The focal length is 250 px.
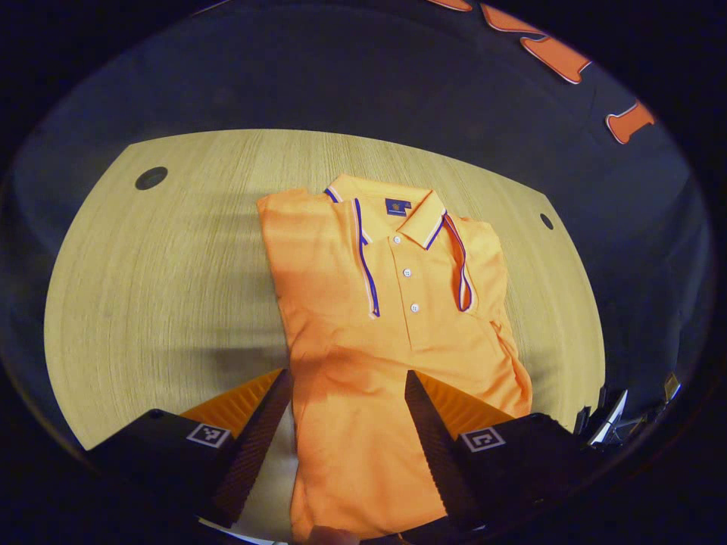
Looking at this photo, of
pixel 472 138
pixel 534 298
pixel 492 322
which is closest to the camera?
pixel 492 322

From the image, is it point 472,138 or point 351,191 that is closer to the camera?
point 351,191

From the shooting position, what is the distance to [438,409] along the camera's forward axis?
9.9 centimetres

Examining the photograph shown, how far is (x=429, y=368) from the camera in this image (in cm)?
23.4

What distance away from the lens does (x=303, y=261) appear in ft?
0.814

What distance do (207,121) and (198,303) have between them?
1.264 feet

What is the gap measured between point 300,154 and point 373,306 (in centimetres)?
29.6

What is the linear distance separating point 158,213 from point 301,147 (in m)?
0.255

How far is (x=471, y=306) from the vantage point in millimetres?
275

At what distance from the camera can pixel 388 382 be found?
0.700 ft

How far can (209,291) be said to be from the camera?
0.205 meters

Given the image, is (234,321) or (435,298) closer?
(234,321)

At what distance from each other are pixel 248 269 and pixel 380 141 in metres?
0.381

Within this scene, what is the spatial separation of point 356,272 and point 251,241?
0.122 meters

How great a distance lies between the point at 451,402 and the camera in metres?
0.106

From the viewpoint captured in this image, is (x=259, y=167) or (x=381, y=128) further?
(x=381, y=128)

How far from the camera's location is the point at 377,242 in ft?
0.940

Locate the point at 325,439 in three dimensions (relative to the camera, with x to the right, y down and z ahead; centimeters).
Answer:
(-3.2, 17.3, 17.0)

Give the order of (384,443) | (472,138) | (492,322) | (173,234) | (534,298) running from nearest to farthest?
(384,443), (173,234), (492,322), (534,298), (472,138)

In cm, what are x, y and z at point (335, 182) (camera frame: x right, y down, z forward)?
(-3.6, -13.8, 30.7)

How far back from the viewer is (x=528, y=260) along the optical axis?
1.246 feet

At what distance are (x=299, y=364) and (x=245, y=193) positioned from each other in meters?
0.245

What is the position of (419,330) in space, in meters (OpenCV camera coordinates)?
(0.061, 0.071, 0.251)
